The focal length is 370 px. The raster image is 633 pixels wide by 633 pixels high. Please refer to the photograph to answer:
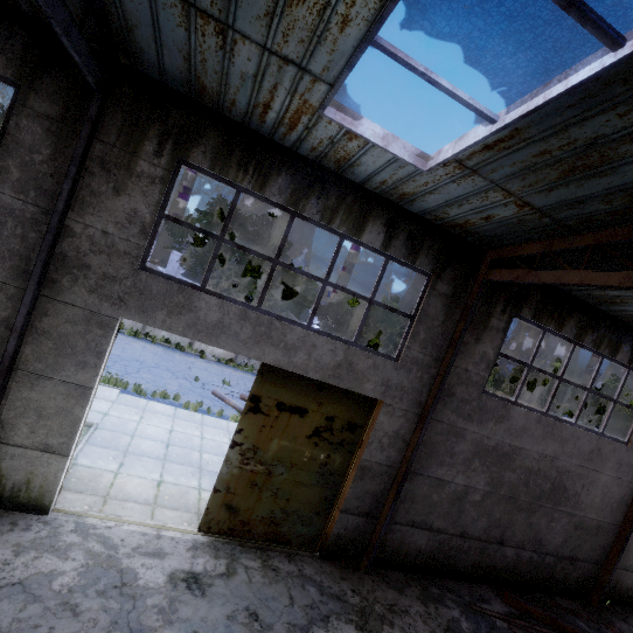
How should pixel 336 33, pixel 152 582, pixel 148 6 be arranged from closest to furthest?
pixel 336 33 → pixel 148 6 → pixel 152 582

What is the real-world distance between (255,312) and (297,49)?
4246 mm

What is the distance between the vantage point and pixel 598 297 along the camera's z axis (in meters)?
9.00

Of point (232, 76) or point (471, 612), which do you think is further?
point (471, 612)

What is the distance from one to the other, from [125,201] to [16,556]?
593cm

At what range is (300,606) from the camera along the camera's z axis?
22.6ft

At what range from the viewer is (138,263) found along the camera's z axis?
6574 mm

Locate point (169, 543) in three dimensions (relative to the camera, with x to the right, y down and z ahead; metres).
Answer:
(-2.85, 4.43, 7.18)

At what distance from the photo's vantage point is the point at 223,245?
25.5 meters

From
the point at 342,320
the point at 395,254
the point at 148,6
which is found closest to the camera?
the point at 148,6

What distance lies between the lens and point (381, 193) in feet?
24.8

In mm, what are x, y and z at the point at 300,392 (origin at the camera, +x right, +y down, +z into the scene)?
(-337, 1649, 7970)

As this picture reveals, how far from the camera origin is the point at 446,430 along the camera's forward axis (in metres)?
8.88

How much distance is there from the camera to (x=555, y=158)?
4.91 metres

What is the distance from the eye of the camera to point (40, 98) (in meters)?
5.89

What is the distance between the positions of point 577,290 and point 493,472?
4.93m

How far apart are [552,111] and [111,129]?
21.0 feet

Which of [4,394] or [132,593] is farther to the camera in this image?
[4,394]

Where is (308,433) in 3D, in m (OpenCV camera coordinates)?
(-0.17, 2.59, 8.15)

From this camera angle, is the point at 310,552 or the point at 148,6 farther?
the point at 310,552

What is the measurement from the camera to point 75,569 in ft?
19.4

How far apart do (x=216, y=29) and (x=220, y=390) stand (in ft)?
49.7

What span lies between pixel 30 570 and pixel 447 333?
8653 millimetres
